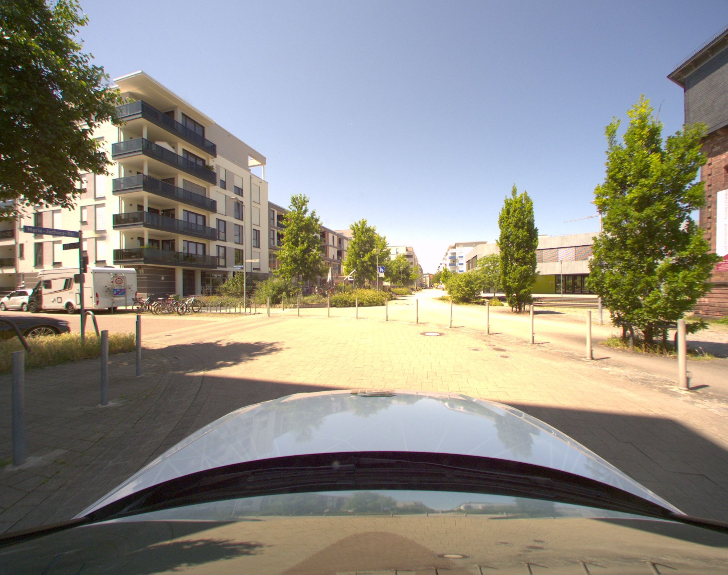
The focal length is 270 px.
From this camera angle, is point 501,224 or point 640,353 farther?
point 501,224

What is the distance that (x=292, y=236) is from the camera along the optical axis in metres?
22.0

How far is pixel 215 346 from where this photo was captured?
24.2 ft

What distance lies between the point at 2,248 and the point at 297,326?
4073cm

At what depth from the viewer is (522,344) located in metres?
6.86

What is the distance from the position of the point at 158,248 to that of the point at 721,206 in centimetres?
4303

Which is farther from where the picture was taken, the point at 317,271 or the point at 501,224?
the point at 317,271

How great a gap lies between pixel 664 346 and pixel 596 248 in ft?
8.20

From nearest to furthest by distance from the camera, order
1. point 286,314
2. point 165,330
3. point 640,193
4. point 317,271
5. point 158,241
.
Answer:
point 640,193
point 165,330
point 286,314
point 317,271
point 158,241

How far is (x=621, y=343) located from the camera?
647cm

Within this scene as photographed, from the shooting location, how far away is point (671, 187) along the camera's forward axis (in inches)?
235

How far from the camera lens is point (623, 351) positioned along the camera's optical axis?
591cm

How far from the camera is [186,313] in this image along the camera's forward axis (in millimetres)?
15560

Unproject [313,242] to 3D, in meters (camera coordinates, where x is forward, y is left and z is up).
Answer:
(21.73, 4.43, 3.38)

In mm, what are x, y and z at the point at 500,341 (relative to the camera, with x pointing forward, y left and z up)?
(7217, -3492, -1463)

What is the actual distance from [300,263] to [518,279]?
15174mm

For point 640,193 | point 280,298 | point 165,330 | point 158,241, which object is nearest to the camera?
point 640,193

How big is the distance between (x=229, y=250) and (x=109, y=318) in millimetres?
17305

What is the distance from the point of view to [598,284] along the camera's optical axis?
657 cm

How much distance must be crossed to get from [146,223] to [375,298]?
19.7m

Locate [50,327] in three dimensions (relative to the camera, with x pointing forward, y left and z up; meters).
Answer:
(7.63, 8.94, -1.15)

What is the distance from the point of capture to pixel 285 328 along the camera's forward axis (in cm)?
1022

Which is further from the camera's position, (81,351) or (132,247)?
(132,247)
